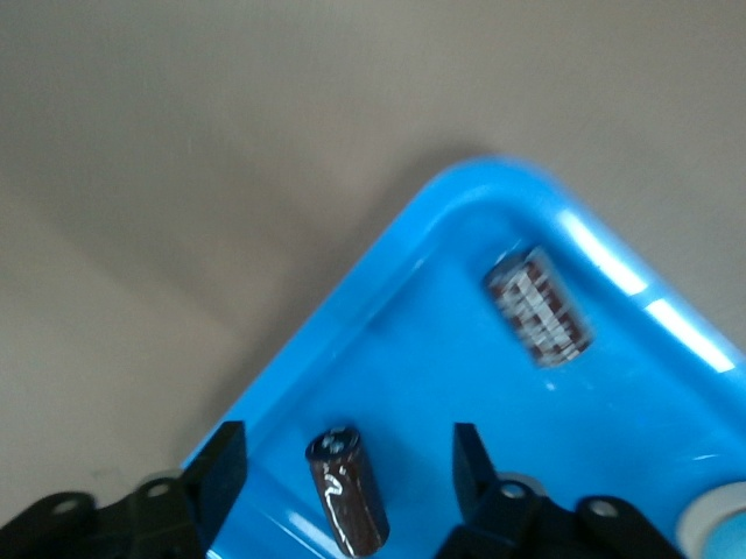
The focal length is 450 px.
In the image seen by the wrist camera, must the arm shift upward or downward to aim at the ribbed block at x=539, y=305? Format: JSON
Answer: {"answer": "up"}
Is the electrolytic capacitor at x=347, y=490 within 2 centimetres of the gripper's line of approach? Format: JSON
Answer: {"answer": false}
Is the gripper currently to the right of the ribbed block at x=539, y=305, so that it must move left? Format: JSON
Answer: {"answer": false}
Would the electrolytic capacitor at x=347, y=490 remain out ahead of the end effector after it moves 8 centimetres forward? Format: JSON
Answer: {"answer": false}
